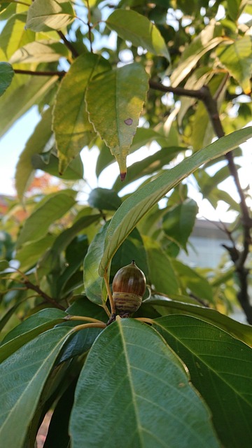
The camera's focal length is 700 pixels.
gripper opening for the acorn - 1.2 cm
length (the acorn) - 2.2 cm
